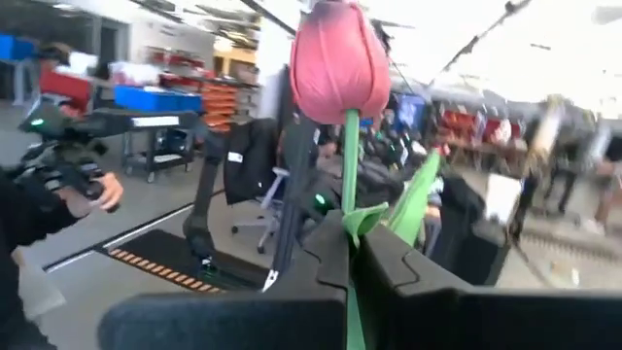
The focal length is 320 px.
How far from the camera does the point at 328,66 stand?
0.323 ft

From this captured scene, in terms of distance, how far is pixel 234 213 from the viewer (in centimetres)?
304.7

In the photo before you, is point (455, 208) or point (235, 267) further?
point (235, 267)

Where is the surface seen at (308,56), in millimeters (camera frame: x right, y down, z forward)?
(0, -38, 101)

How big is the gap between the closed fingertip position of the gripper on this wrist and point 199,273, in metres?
0.86

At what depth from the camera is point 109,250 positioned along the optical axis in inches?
84.73

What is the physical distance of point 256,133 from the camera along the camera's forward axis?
2464 mm

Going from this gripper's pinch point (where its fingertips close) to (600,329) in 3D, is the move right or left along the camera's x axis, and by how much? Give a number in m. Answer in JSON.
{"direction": "right", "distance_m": 0.022}

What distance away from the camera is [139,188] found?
321.2 cm

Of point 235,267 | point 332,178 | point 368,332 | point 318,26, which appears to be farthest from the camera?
point 235,267

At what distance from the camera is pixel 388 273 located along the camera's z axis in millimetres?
64

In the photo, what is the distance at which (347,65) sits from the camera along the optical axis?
98mm

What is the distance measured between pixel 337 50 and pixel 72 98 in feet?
12.43

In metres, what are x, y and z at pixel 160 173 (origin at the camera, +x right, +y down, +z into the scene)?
(-1.765, -0.003, 3.711)

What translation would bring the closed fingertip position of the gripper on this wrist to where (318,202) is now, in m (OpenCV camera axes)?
(0.003, 0.027, 0.384)

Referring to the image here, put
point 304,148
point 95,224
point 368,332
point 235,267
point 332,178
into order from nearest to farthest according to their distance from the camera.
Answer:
point 368,332 → point 332,178 → point 304,148 → point 235,267 → point 95,224

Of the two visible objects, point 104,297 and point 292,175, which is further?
point 104,297

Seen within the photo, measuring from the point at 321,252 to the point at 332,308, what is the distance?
0.126 ft

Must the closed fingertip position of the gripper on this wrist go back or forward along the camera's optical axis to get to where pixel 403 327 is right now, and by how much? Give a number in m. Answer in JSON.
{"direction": "back", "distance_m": 0.052}

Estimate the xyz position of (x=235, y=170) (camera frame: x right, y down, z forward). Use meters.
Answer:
(-0.583, -0.025, 2.474)

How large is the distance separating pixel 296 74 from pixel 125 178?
12.494 feet

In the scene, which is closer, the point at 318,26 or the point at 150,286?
the point at 318,26

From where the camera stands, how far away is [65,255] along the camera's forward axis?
2.02 meters

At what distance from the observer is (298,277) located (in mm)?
62

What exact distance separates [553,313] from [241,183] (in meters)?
2.50

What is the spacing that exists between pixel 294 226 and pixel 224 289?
0.29 meters

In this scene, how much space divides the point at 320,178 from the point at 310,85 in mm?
401
